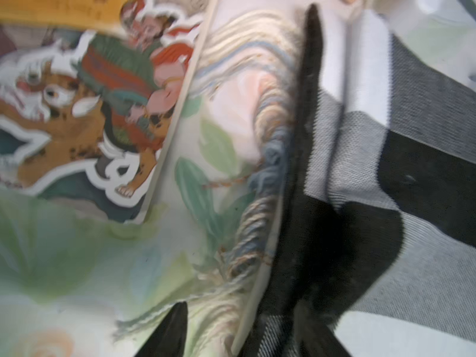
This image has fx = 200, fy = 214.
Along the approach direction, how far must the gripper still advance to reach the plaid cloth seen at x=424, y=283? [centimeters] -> Looks like 4.1 cm.
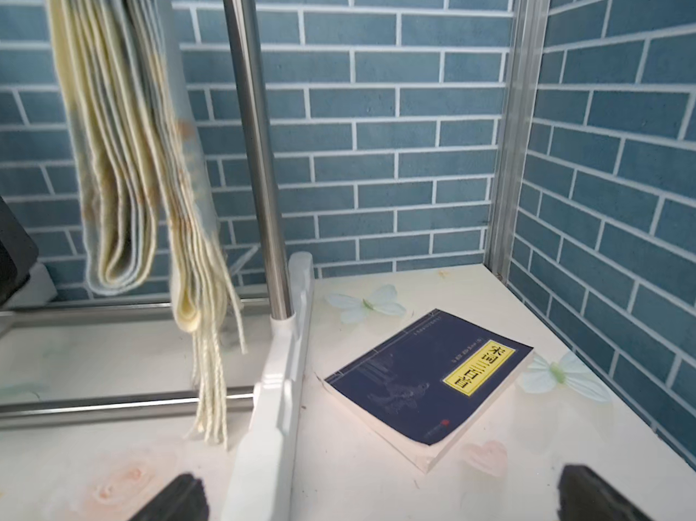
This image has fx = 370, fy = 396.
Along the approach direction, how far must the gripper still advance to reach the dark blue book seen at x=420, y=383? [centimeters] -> Looks like 22.0 cm.
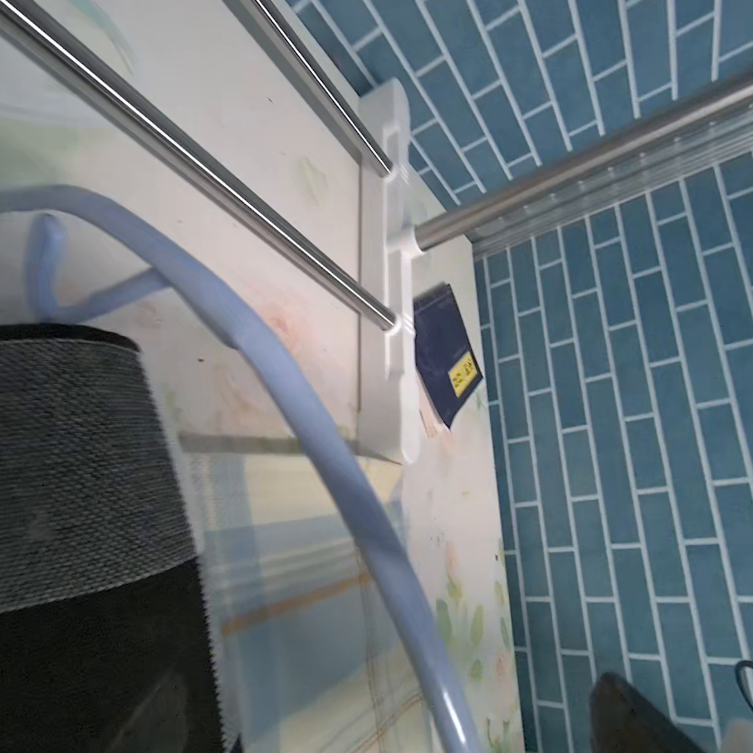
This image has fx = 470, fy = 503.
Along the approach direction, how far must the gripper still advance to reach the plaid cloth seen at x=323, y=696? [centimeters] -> Looks like 12.8 cm.
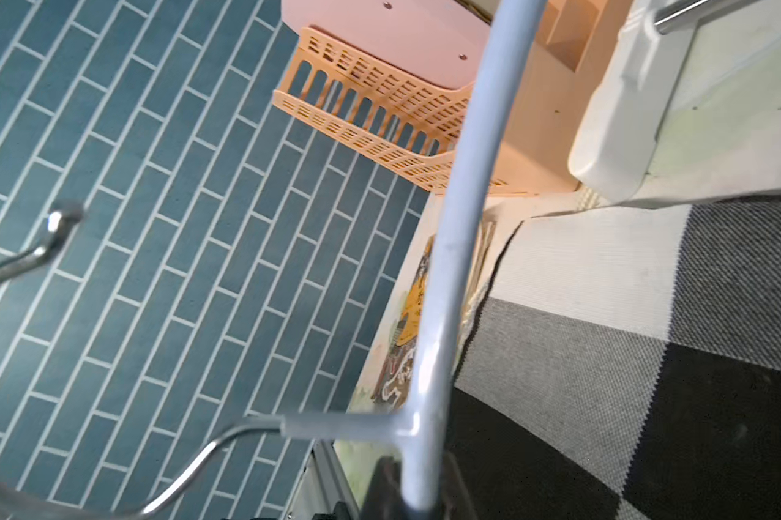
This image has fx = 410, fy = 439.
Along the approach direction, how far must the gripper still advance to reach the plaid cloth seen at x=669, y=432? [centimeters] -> Looks like 6.9 cm.
